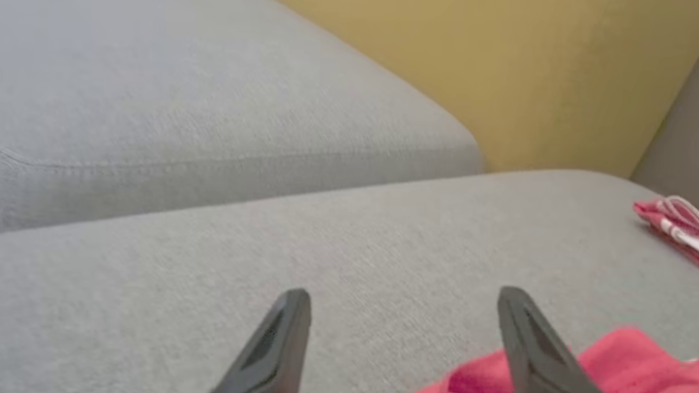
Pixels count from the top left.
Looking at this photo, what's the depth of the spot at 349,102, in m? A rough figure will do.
0.57 meters.
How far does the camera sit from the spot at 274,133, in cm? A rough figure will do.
48 centimeters.
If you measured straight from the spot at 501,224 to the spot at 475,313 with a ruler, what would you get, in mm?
119 millimeters.
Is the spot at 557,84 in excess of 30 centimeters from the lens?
Yes.
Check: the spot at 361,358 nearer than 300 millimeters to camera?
Yes.
